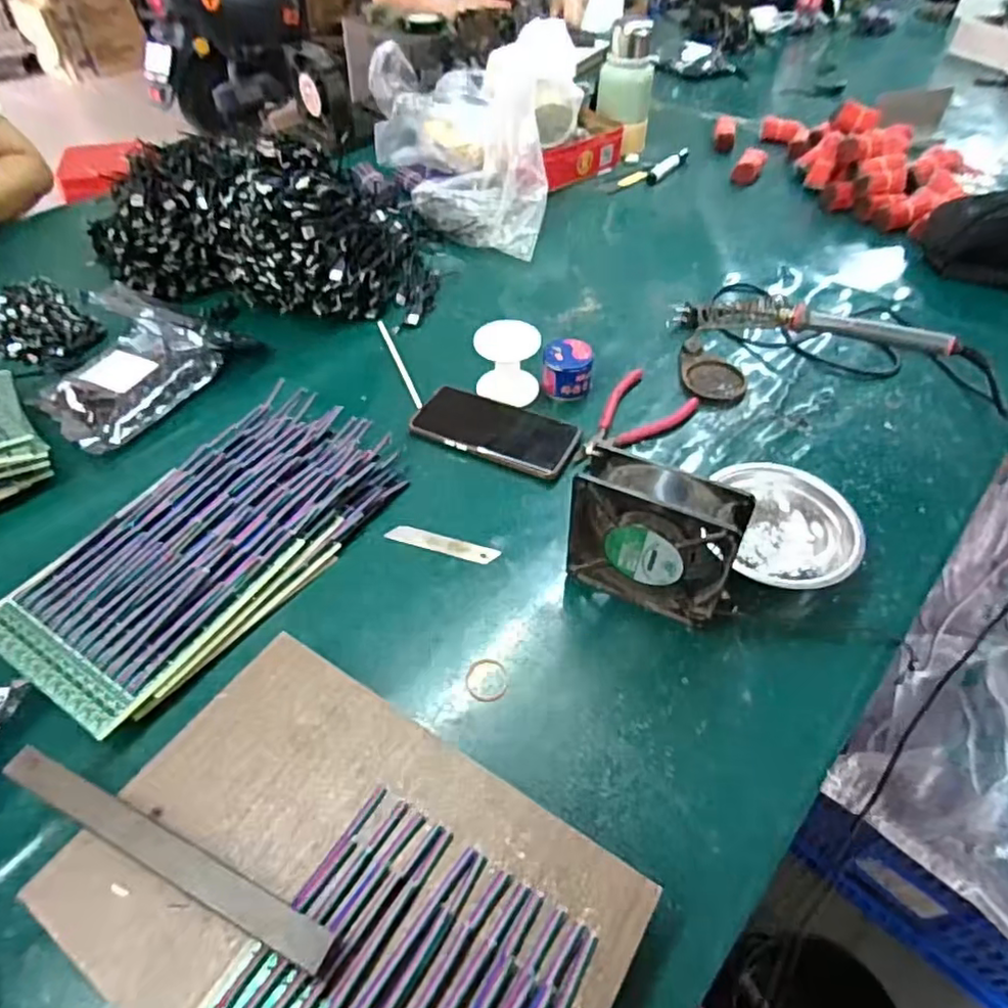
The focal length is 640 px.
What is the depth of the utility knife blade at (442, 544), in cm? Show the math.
Edge pixels: (389, 531), (496, 559)
Actual span across the view ~ 9.7 cm
Span in pixels = sqrt((496 - 389)**2 + (559 - 531)**2) = 111 px
Depth = focal length * actual span / span in pixels = 640 * 9.7 / 111 = 55.9 cm
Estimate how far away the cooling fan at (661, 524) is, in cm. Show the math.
Edge pixels: (570, 498), (737, 554)
Actual span across the view ~ 13.3 cm
Span in pixels = sqrt((737 - 570)**2 + (554 - 498)**2) = 176 px
Depth = focal length * actual span / span in pixels = 640 * 13.3 / 176 = 48.4 cm
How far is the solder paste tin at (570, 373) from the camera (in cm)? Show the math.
Edge pixels: (567, 338), (567, 401)
Actual span across the view ~ 6.7 cm
Span in pixels = 401 - 338 = 63 px
Depth = focal length * actual span / span in pixels = 640 * 6.7 / 63 = 68.1 cm
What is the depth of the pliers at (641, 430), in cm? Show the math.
Edge pixels: (633, 369), (588, 457)
Actual span across the view ~ 10.0 cm
Span in pixels = sqrt((633 - 588)**2 + (457 - 369)**2) = 99 px
Depth = focal length * actual span / span in pixels = 640 * 10.0 / 99 = 64.6 cm
